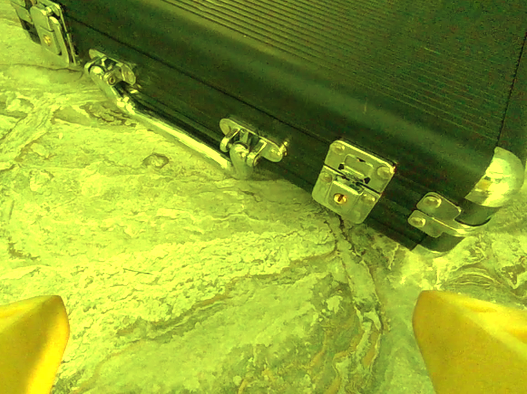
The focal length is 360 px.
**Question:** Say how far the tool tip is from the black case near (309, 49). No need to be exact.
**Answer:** 12 centimetres

